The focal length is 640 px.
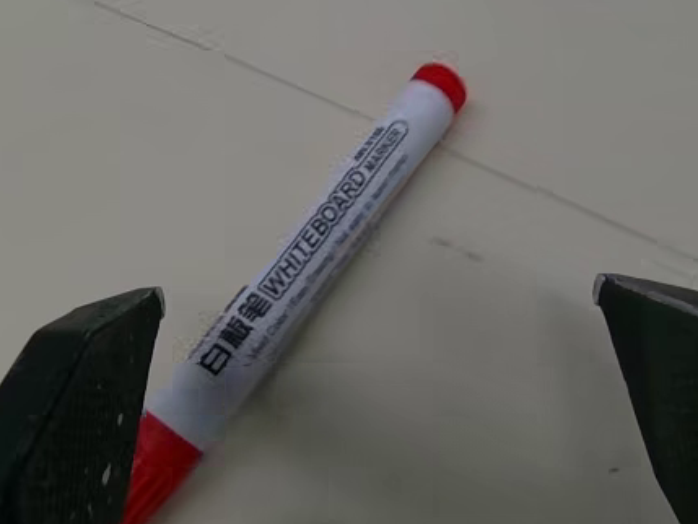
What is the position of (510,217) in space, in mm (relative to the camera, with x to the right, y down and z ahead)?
(37, -11, 151)

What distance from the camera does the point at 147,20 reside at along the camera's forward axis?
170 mm

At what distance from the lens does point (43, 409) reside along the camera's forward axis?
63 millimetres

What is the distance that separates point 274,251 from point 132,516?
6.1 centimetres

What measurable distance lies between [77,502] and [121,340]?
0.022 meters

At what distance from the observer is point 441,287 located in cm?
14.3

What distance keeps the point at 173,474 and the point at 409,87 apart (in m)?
0.101

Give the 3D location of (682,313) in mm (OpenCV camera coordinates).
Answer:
(42, 6, 82)

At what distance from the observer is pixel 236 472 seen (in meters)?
0.125

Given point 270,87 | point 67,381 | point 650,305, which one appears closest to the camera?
point 67,381

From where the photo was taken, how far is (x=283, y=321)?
5.13 inches

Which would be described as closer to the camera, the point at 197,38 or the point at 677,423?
the point at 677,423

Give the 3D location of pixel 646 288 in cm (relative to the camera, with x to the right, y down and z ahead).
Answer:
(4.3, 0.4, 9.5)

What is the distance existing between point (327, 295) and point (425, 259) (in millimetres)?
24

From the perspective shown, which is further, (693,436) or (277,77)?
(277,77)

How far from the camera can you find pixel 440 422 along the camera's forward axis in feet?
0.423

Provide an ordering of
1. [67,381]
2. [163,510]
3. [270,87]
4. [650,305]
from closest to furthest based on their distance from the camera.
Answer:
[67,381] < [650,305] < [163,510] < [270,87]

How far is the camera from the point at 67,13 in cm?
17.0

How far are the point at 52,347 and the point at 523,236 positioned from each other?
4.24 inches

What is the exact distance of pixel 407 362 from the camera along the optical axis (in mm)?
135

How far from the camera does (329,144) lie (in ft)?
0.514

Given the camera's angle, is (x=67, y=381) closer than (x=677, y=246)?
Yes
